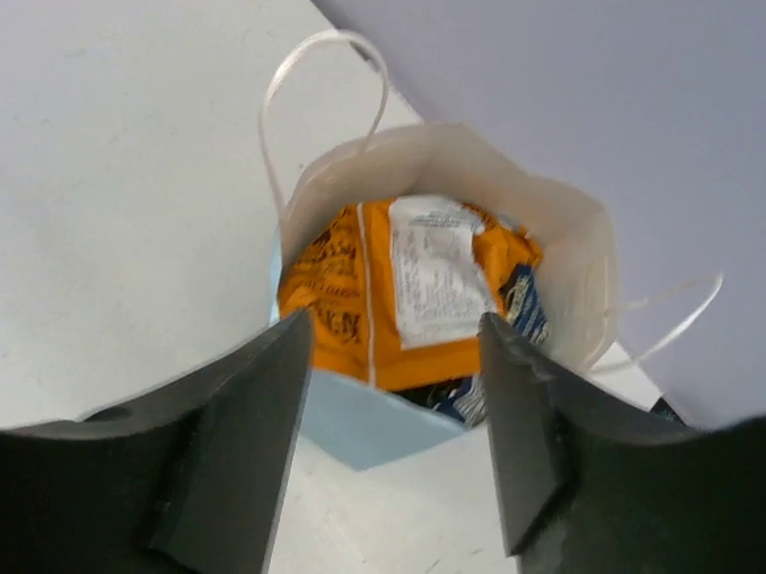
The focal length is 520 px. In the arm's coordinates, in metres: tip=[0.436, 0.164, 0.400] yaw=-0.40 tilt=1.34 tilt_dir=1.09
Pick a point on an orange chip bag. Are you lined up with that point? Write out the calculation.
Orange chip bag: at (397, 281)
Where the gripper would land if lowered straight down: (286, 447)
Gap right in the image ≈ 0.042 m
Gap up in the image ≈ 0.081 m
Image right, in the arm's axes = (cos(yaw), sin(yaw)) = (cos(-0.40), sin(-0.40)) = (0.921, -0.389)
Image up, in the arm's axes = (-sin(yaw), cos(yaw)) = (0.389, 0.921)
Move = gap right × image right + gap up × image up = 0.042 × (0.921, -0.389) + 0.081 × (0.389, 0.921) = (0.070, 0.058) m
Goal = tip + move = (0.436, 0.164) + (0.070, 0.058) = (0.506, 0.222) m
Length of the move = √(0.070² + 0.058²) = 0.091 m
Lined up (within 0.02 m)? 0.091 ≥ 0.02, so no
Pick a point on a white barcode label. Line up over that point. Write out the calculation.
White barcode label: at (444, 297)
Where the gripper would land if lowered straight down: (286, 447)
Gap right in the image ≈ 0.071 m
Gap up in the image ≈ 0.071 m
Image right, in the arm's axes = (cos(yaw), sin(yaw)) = (cos(-0.40), sin(-0.40)) = (0.921, -0.389)
Image up, in the arm's axes = (-sin(yaw), cos(yaw)) = (0.389, 0.921)
Move = gap right × image right + gap up × image up = 0.071 × (0.921, -0.389) + 0.071 × (0.389, 0.921) = (0.093, 0.038) m
Goal = tip + move = (0.436, 0.164) + (0.093, 0.038) = (0.529, 0.202) m
Length of the move = √(0.093² + 0.038²) = 0.100 m
Lined up already (within 0.02 m)? 0.100 ≥ 0.02, so no
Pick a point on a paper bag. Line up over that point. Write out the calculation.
Paper bag: at (430, 159)
Where the gripper would land if lowered straight down: (286, 447)
Gap right in the image ≈ 0.060 m
Gap up in the image ≈ 0.170 m
Image right, in the arm's axes = (cos(yaw), sin(yaw)) = (cos(-0.40), sin(-0.40)) = (0.921, -0.389)
Image up, in the arm's axes = (-sin(yaw), cos(yaw)) = (0.389, 0.921)
Move = gap right × image right + gap up × image up = 0.060 × (0.921, -0.389) + 0.170 × (0.389, 0.921) = (0.121, 0.133) m
Goal = tip + move = (0.436, 0.164) + (0.121, 0.133) = (0.557, 0.297) m
Length of the move = √(0.121² + 0.133²) = 0.180 m
Lined up already (within 0.02 m)? 0.180 ≥ 0.02, so no
